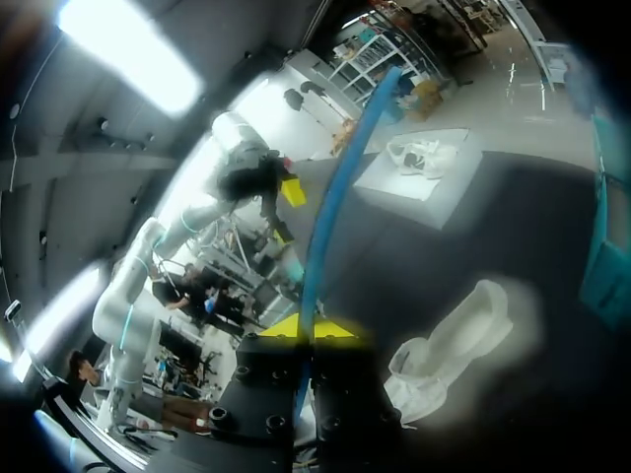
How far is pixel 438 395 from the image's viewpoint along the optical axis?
0.601ft

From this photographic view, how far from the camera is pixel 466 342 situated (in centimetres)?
19.2

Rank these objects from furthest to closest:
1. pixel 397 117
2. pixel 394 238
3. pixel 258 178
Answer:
pixel 397 117
pixel 394 238
pixel 258 178

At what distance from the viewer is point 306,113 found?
13.534 feet

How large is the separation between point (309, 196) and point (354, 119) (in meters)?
4.03

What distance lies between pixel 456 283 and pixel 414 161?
0.42m

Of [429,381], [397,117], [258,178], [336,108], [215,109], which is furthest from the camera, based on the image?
[336,108]

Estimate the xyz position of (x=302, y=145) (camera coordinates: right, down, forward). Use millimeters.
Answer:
(-155, -2106, 4358)

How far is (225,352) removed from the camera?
2.83 metres

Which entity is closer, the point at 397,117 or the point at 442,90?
the point at 442,90

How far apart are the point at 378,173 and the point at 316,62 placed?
5052 mm

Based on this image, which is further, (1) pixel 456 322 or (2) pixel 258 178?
(2) pixel 258 178

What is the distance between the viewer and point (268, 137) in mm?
4121

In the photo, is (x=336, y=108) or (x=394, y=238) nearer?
(x=394, y=238)

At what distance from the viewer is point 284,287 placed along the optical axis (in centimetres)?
214.2

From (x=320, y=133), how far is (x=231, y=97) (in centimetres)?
225.8

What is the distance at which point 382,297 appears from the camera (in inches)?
18.62

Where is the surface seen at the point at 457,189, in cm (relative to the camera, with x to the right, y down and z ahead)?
(37.3, -12.3, 41.3)

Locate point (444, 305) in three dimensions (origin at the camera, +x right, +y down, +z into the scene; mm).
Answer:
(262, 130, 327)

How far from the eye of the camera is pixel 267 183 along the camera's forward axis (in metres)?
0.34

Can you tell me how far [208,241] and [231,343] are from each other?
198.4 centimetres

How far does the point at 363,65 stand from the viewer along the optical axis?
275.6 centimetres

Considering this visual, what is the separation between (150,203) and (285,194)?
493.2 cm
